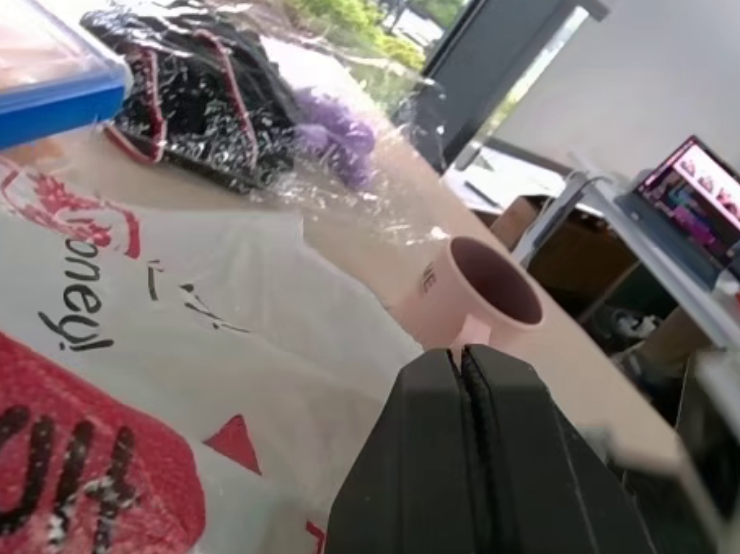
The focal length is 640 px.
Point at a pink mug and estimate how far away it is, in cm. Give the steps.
Position in the image: (473, 297)
Edges: (426, 270), (514, 340)
Size in the image = sqrt((514 - 426)^2 + (340 - 270)^2) = 112 px
True size: about 6.9 cm
Distance = focal length * true size / size in the image = 640 * 6.9 / 112 = 39.4 cm
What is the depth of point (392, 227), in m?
0.525
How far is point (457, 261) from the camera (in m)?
0.404
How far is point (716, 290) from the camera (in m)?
1.093
